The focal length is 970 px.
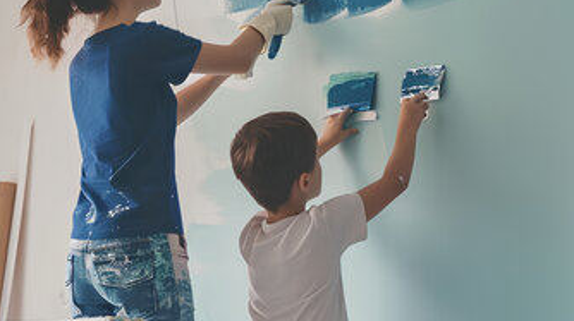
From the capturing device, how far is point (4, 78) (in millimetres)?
3258

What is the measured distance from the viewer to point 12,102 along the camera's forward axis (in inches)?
126

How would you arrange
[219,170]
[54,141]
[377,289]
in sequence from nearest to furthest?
[377,289] → [219,170] → [54,141]

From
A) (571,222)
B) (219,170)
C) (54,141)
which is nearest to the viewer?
(571,222)

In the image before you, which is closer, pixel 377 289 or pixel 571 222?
pixel 571 222

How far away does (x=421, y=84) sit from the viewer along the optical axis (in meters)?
1.93

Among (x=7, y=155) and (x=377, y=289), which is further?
(x=7, y=155)

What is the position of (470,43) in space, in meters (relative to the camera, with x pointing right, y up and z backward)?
(0.35, 0.22, -1.88)

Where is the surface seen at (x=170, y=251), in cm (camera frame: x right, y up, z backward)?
(-21, -17, -178)

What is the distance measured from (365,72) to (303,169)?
1.07ft

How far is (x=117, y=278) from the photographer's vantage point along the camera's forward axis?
1.74 metres

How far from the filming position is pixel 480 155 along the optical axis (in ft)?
6.02

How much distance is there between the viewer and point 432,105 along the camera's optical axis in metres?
1.93

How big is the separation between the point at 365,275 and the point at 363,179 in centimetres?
20

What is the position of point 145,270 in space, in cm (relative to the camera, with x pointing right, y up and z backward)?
(-26, -20, -173)

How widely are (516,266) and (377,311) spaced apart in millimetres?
341

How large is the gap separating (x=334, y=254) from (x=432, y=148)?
0.31 metres

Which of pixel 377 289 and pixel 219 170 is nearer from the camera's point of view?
pixel 377 289

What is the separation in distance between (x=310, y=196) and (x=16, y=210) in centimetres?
150

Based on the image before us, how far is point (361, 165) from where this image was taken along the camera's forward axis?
6.73 feet

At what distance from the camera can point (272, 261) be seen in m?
1.79

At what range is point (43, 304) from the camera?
9.64ft

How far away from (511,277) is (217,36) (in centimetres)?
104
